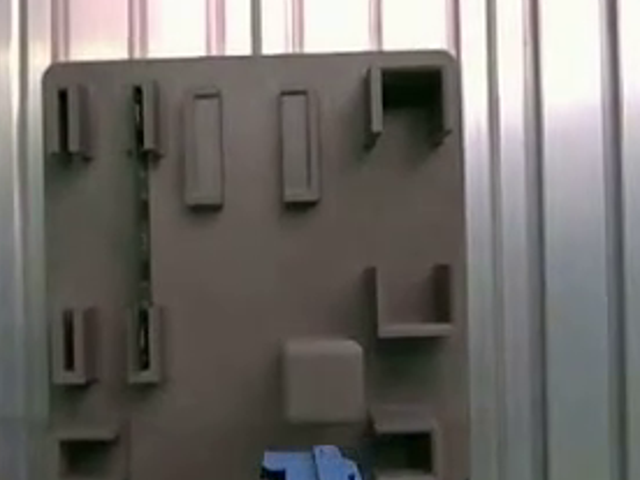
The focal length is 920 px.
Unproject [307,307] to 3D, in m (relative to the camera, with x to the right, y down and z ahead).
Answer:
(-0.007, 0.033, 0.450)

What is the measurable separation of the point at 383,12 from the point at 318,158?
8.3cm

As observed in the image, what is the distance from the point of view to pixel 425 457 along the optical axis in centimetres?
41.8

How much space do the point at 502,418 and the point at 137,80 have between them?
0.812ft

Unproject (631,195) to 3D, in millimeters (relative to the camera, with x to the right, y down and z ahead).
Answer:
(155, -22, 467)

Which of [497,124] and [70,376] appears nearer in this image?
[70,376]

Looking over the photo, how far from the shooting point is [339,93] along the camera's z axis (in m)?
0.454

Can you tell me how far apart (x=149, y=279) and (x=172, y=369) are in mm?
46

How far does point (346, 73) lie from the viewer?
455mm

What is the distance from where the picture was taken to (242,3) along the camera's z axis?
18.23 inches

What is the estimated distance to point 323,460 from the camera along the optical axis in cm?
23.0

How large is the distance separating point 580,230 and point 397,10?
0.143m

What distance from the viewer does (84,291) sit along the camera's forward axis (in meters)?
0.448

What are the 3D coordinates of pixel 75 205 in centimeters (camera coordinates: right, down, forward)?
(-12.1, -1.7, 45.0)

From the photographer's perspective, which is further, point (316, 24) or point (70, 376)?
point (316, 24)

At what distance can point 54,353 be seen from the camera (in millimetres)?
426

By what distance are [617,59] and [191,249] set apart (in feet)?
0.766

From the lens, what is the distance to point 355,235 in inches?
17.79

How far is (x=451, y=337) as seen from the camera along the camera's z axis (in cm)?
45.2

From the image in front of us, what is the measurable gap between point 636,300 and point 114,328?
26.0 cm
